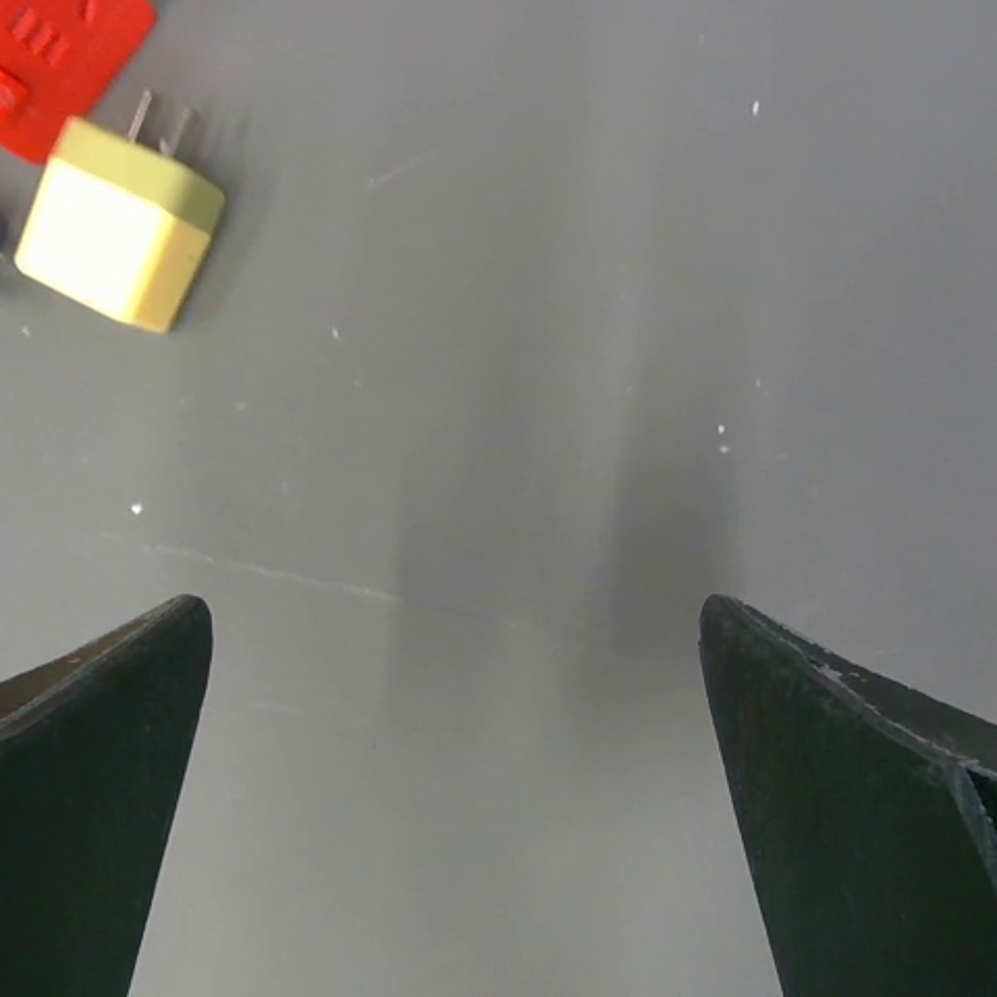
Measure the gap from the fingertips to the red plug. About 19.6 cm
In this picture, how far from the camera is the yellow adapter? About 21.6 cm
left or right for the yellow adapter Left
